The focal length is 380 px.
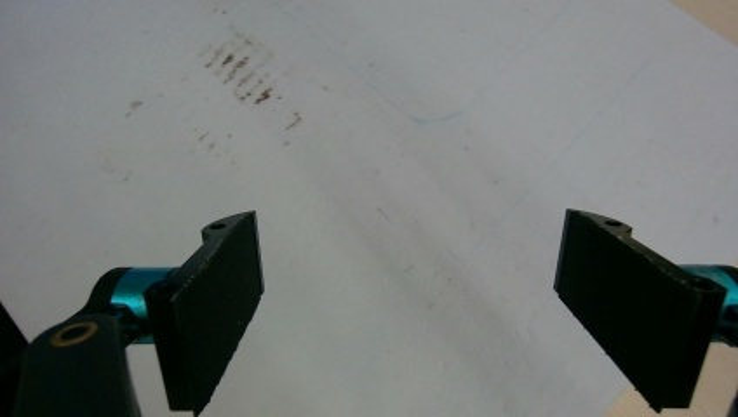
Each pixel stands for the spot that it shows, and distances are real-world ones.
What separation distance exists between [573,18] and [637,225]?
0.161m

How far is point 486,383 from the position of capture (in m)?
0.235

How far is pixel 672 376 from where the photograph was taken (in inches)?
2.70

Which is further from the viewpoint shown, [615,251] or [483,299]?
[483,299]

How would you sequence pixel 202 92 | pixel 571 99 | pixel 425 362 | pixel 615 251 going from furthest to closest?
pixel 202 92, pixel 571 99, pixel 425 362, pixel 615 251

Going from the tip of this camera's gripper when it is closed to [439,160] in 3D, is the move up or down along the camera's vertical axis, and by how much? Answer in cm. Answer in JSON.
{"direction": "up", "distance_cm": 4.0}

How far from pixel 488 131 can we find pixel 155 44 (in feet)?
0.897

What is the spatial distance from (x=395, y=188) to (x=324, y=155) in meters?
0.057

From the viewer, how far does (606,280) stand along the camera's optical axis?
0.085 m

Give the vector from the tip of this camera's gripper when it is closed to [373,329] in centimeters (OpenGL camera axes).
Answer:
(-0.6, -7.3, -13.5)

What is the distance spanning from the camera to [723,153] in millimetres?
255

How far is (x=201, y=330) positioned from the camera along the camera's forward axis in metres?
0.071

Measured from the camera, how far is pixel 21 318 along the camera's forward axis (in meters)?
0.266

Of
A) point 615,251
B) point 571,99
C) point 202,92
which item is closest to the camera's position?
point 615,251

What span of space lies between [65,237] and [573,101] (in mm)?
384

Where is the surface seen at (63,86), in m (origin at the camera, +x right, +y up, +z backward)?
(-0.248, 0.099, -0.305)

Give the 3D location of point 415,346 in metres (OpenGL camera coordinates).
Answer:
(0.030, -0.089, -0.243)

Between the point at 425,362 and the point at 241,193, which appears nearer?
the point at 425,362

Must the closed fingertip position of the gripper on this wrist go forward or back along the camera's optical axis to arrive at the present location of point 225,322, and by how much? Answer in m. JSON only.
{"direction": "back", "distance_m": 0.032}

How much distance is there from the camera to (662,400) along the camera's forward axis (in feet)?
0.232

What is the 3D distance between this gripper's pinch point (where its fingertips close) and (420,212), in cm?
15.1

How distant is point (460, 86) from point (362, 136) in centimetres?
8.2

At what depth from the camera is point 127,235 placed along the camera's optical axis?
274 mm

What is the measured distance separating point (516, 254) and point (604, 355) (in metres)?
0.080

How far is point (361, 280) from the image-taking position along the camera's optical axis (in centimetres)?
25.5

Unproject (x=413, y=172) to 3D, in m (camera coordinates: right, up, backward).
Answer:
(0.032, 0.025, -0.268)
